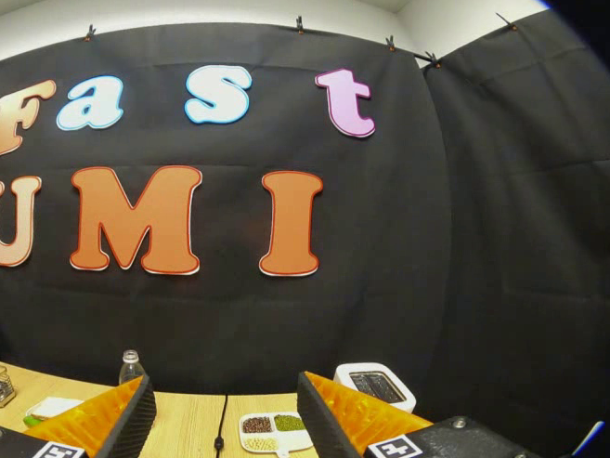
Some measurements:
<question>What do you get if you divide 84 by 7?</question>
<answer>Dividing 84 by 7 gives 12.</answer>
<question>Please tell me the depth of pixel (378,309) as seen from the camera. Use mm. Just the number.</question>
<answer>856</answer>
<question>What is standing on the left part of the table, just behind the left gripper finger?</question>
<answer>A clear bottle.</answer>
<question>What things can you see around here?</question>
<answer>Big colourful letters, a dark curtain, clips, a table, a bottle, a divided dish, a white device and gripper fingers.</answer>
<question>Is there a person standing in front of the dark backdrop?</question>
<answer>No, nobody is there.</answer>
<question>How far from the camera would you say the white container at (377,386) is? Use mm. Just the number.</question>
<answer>472</answer>
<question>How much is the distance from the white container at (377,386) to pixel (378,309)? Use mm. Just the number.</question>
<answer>394</answer>
